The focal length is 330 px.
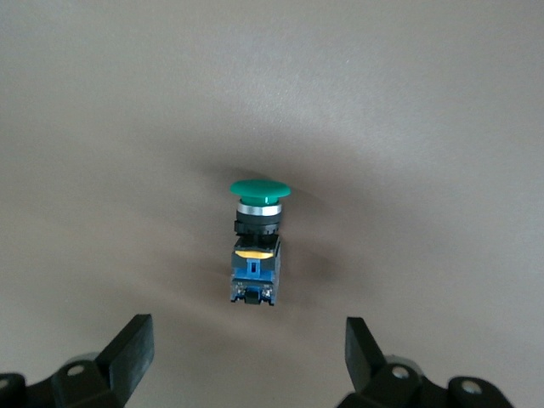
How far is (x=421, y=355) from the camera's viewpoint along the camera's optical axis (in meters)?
0.247

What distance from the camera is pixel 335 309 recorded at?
0.245 metres

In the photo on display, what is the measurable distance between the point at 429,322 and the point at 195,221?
0.615ft

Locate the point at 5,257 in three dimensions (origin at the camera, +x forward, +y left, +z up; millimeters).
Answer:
(259, 214, -41)

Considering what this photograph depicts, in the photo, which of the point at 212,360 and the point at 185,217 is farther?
the point at 212,360

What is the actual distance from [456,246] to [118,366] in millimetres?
216

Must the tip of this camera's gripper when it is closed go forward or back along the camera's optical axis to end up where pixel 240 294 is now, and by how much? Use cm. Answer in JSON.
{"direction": "forward", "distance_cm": 5.0}

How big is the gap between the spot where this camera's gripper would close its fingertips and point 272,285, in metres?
0.047

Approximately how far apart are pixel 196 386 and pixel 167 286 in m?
0.090

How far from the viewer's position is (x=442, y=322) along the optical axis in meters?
0.240

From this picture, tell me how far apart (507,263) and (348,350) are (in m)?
0.157

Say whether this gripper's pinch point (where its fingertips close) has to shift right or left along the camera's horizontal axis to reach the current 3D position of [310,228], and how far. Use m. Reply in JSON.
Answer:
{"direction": "right", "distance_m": 0.037}

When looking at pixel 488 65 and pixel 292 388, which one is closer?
pixel 488 65

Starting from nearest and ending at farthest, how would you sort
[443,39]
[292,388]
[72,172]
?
1. [443,39]
2. [72,172]
3. [292,388]

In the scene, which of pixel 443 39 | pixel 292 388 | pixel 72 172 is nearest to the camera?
pixel 443 39

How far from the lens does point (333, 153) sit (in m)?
0.222

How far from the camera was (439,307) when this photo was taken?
0.780ft

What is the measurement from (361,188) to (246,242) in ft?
0.285

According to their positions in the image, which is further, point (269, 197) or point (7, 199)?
point (7, 199)

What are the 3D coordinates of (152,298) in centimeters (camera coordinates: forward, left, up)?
(25.6, 9.5, -7.3)

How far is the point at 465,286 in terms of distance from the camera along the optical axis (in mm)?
233

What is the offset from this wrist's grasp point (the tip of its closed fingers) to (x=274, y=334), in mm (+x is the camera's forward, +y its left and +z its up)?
(90, -11, -40)

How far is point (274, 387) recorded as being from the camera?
26.3cm

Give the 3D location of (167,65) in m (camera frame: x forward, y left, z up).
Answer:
(0.219, 0.072, 0.094)

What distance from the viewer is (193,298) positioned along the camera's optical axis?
0.830 feet

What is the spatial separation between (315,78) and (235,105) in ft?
0.184

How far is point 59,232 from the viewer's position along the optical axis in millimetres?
251
